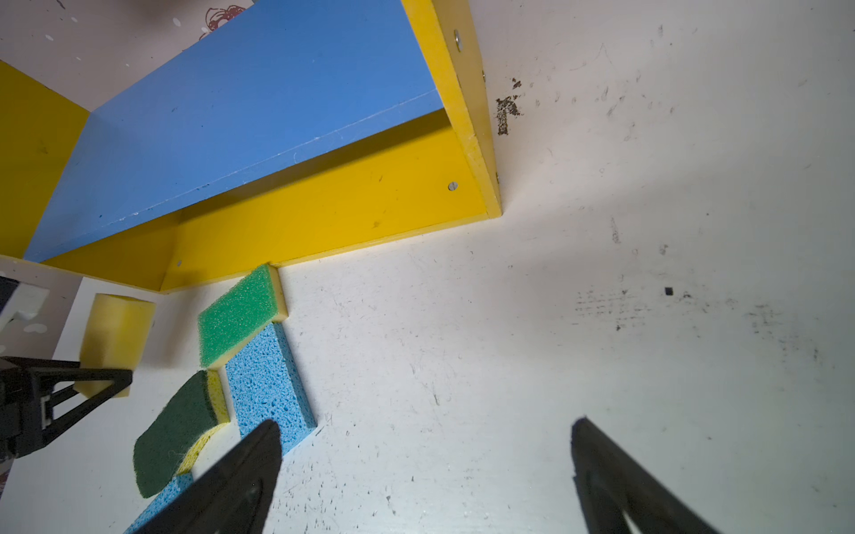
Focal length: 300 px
If the items were numbered upward starting from the bottom of the picture, which of the blue sponge at (268, 395) or the green sponge at (245, 310) gets the larger number?

the green sponge

If you walked around to the far side and faced the camera, would the shelved yellow sponge at (120, 316) be on your right or left relative to the blue sponge at (268, 395)?

right

Does a tool sliding straight from the blue sponge at (268, 395) to the shelved yellow sponge at (120, 316) move toward the image's right edge?

no

